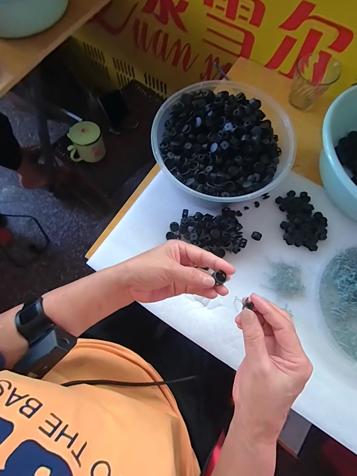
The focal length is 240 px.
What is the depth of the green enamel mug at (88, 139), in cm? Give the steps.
Edges: (87, 121), (87, 162)
Physical size ~ 12.2 cm
Size in pixels = 162 - 121 = 41 px
Distance = focal length * physical size / size in pixels = 240 * 12.2 / 41 = 71.4 cm
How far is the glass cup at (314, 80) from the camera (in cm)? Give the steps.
Edges: (290, 104), (336, 59)
Physical size ~ 14.2 cm
Size in pixels = sqrt((336 - 290)**2 + (104 - 59)**2) = 64 px
Distance = focal length * physical size / size in pixels = 240 * 14.2 / 64 = 53.2 cm
